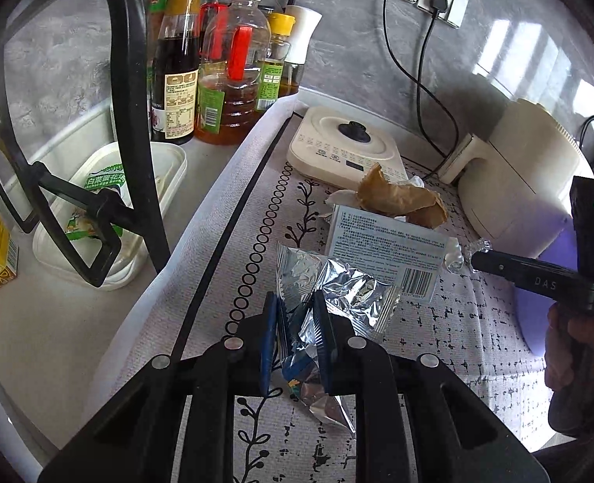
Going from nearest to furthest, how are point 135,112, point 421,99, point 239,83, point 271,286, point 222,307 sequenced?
point 135,112
point 222,307
point 271,286
point 239,83
point 421,99

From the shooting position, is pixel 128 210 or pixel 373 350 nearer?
pixel 373 350

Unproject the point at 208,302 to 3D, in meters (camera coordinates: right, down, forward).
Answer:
(-0.064, 0.045, 0.163)

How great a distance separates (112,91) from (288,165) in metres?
0.253

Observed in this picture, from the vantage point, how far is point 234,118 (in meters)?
0.265

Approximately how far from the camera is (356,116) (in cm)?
40.5

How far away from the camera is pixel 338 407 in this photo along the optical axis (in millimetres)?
128

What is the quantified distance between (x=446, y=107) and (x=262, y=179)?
397 millimetres

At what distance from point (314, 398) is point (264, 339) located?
85 mm

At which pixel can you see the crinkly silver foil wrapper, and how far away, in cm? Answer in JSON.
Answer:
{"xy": [332, 296], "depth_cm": 13.4}

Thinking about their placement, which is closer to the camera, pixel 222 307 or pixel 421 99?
pixel 222 307

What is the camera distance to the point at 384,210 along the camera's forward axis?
0.184m

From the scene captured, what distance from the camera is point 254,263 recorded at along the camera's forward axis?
0.639ft

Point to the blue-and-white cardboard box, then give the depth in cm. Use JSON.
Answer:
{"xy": [391, 253], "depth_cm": 17.8}

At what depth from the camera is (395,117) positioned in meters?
0.400

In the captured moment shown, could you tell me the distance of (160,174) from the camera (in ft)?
0.675

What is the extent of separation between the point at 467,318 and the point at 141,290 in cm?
32.5

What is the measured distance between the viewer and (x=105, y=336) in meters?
0.120

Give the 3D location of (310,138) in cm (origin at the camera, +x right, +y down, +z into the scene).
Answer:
(1.8, -13.7, 30.0)
